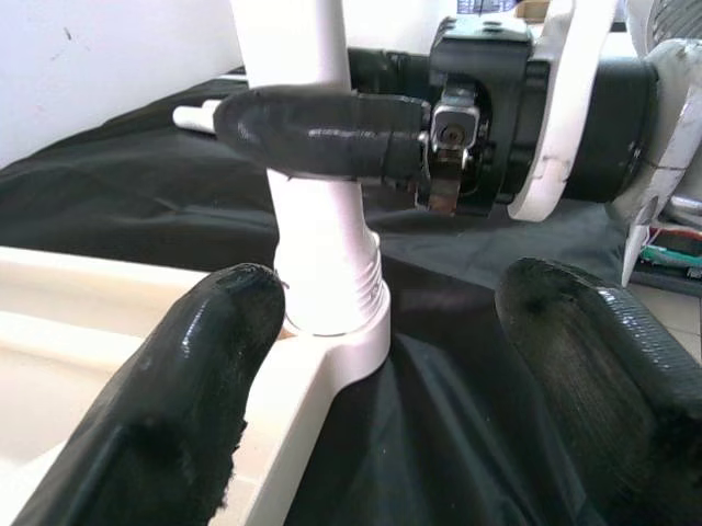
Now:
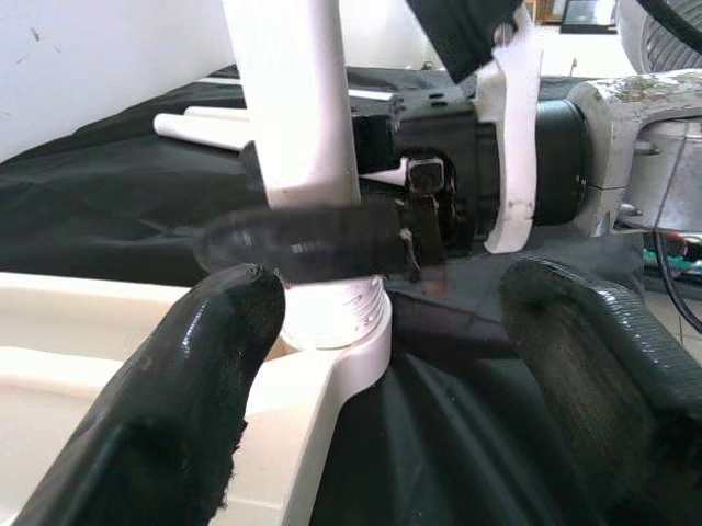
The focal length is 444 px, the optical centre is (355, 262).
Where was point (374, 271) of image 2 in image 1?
moved
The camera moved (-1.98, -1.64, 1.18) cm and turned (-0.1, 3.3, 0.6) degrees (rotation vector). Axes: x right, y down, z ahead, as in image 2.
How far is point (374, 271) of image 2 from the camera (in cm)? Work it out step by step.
Match in image 1: it moved, so can't triangulate
Depth by eye ≈ 13.2 cm
